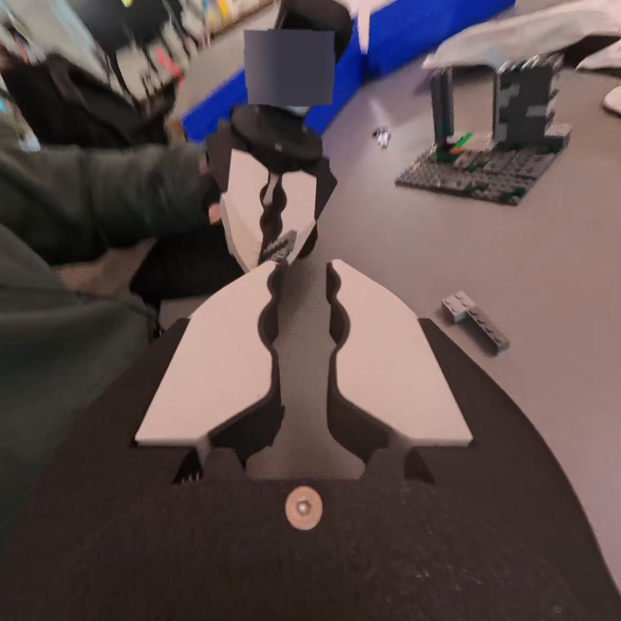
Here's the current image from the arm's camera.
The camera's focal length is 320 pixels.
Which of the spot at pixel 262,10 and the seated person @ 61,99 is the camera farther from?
It would be the spot at pixel 262,10.
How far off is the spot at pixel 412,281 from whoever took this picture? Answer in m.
0.266 meters.
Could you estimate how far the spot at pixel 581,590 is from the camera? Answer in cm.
4.9 centimeters.
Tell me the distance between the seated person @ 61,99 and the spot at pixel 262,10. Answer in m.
That's roughly 1.903 meters.
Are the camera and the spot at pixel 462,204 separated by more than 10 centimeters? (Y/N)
Y
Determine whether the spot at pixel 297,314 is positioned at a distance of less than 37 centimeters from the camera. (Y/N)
Y
